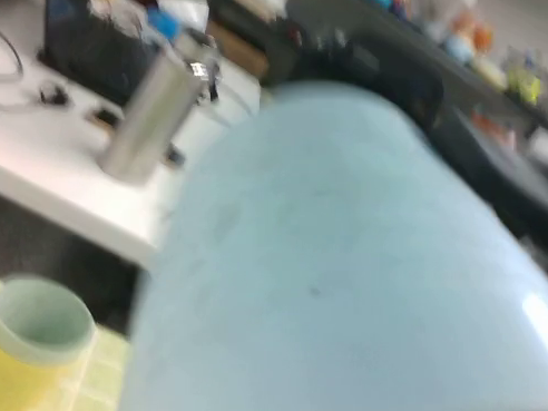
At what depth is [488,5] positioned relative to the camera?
2.52 meters

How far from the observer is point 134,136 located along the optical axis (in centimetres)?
110.0

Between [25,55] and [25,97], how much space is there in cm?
19.4

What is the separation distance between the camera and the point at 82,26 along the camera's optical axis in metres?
1.45

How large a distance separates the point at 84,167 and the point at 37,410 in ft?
1.78

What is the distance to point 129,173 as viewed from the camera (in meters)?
1.12

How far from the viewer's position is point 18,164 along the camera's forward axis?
0.98 metres

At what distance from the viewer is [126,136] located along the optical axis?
1104 millimetres

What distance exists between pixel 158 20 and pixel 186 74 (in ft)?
3.08

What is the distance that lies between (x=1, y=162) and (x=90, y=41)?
57.1 centimetres

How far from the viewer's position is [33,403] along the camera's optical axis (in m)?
0.58

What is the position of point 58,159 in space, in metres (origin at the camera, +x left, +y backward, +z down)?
(0.332, -1.067, -0.071)

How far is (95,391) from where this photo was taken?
67.2 centimetres

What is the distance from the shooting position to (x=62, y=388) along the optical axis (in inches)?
25.73

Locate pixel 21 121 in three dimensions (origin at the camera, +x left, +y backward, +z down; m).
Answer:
(0.402, -1.110, -0.134)

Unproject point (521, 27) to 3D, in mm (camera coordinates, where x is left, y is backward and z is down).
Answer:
(-934, -2536, -672)
